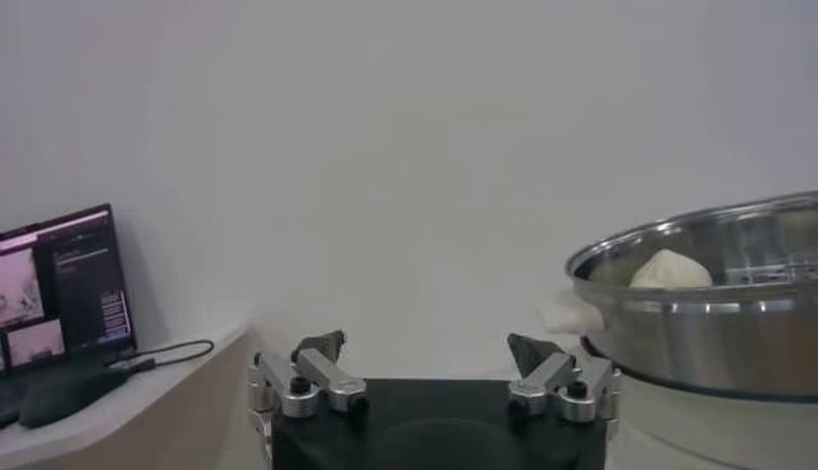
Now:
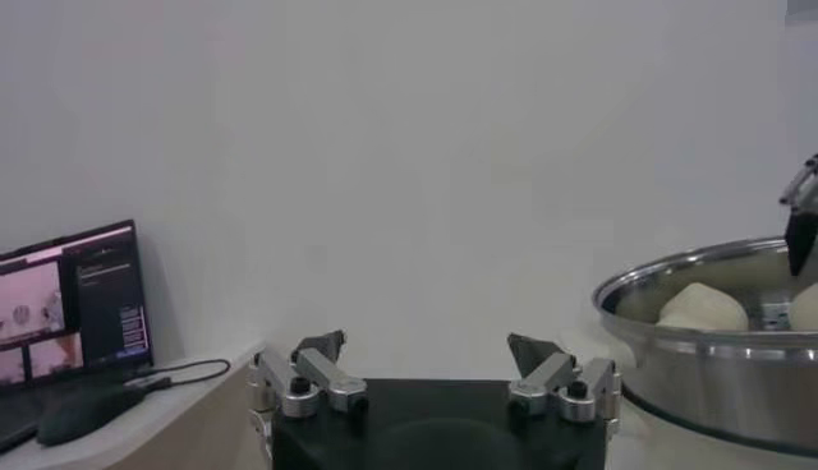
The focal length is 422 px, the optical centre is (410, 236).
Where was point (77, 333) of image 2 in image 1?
[56, 320]
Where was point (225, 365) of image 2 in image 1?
[209, 346]
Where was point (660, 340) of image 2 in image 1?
[628, 301]
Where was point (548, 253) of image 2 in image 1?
[528, 228]
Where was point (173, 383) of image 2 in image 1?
[157, 364]
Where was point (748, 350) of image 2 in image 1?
[707, 305]
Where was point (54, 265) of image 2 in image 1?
[29, 252]
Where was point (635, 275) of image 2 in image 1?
[607, 245]
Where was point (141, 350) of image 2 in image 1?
[123, 334]
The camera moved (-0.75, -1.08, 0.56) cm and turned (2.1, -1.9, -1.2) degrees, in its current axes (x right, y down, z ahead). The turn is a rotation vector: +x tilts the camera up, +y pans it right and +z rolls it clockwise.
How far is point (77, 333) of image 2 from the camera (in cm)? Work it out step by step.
Same point in image 1: (56, 320)
Lens distortion: small
Corrected for the turn = (56, 320) rotated by (-2.1, 1.9, 1.2) degrees = (75, 327)
Shift in y = 327 − 333 = -6 px, too small to triangulate
Depth by eye ≈ 72.6 cm
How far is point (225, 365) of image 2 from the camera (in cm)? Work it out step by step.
Same point in image 1: (209, 346)
Lens distortion: small
Corrected for the turn = (209, 346) rotated by (-2.1, 1.9, 1.2) degrees = (222, 357)
Shift in y = 357 − 365 = -8 px, too small to triangulate
Depth by eye ≈ 59.5 cm
